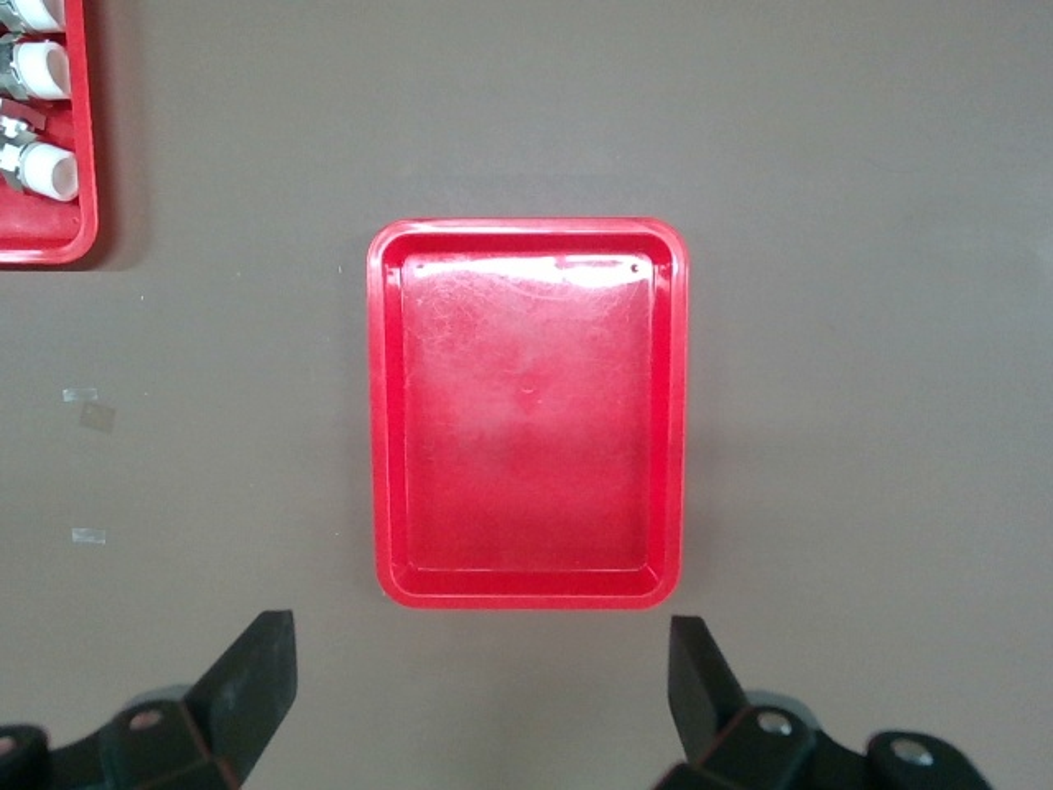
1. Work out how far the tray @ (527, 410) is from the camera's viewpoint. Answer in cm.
56.4 cm.
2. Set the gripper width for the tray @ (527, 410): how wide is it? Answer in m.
0.265 m.
